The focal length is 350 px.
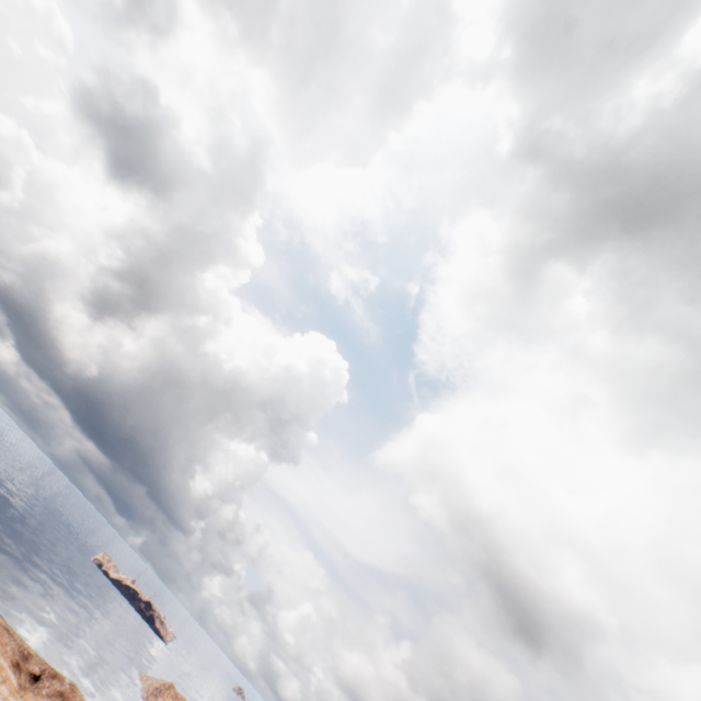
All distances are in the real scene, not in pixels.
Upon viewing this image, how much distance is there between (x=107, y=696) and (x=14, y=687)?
6014 centimetres

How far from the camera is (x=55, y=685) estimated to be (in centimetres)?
3428

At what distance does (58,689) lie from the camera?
34.3 meters

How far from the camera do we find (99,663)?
73.6 meters

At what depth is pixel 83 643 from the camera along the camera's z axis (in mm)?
74500

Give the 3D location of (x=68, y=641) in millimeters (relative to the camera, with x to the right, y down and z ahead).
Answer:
(-55574, 57300, 69062)

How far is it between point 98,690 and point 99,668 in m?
9.26

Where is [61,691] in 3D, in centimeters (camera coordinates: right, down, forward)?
(-2838, 3355, 3447)

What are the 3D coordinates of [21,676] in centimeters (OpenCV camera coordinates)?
(-2891, 2862, 3078)

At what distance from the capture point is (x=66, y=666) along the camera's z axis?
6109 cm

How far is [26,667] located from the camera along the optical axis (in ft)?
107

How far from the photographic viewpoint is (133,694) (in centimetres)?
7631

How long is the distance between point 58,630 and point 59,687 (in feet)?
164

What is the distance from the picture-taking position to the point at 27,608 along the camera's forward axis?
65.0m

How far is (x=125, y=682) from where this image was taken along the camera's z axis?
77.6 m
